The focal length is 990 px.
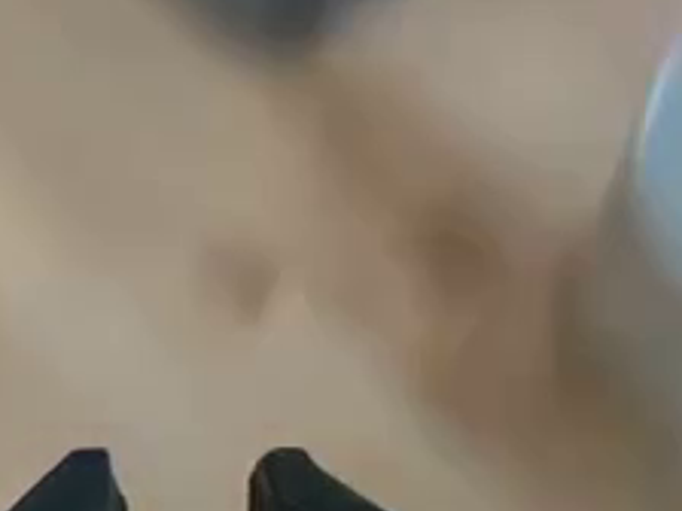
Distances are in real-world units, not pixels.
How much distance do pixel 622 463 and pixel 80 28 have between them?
6.67 inches

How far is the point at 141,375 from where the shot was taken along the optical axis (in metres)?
0.234

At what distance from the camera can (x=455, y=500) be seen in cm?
22.7

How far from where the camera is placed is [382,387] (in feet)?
0.769

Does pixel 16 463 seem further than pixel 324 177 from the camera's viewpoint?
No

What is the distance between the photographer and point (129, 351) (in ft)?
0.772

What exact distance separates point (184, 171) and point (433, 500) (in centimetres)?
9.9

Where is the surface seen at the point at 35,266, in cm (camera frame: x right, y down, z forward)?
(-7.6, 0.2, 24.1)

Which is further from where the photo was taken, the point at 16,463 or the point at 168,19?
the point at 168,19

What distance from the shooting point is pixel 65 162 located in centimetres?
25.0

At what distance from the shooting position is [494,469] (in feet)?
0.753

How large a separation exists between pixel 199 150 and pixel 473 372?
8.5 cm

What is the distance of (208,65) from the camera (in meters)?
0.258

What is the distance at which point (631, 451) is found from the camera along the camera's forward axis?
9.12 inches

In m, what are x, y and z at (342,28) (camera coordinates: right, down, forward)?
(-0.001, -0.057, 0.260)

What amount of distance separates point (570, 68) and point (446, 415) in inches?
3.52

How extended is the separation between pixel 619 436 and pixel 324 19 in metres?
0.121

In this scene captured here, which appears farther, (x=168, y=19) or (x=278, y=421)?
(x=168, y=19)

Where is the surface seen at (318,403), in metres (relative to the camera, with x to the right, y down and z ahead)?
(-0.006, 0.034, 0.233)

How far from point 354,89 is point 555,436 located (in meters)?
0.095

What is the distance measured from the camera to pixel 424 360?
237 mm
